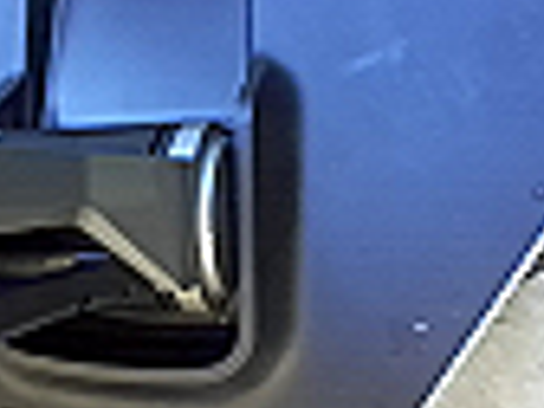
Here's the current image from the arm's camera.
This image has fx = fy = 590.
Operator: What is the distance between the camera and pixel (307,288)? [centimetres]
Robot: around 39.1 centimetres
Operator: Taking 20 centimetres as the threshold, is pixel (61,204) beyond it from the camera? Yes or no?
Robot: yes
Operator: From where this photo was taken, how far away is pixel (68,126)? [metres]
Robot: around 0.474 metres
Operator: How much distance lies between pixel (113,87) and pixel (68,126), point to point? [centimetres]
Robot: around 5.0 centimetres
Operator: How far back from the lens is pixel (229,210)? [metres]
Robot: around 0.372 metres
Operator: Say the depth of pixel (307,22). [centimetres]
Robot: around 41.6 centimetres
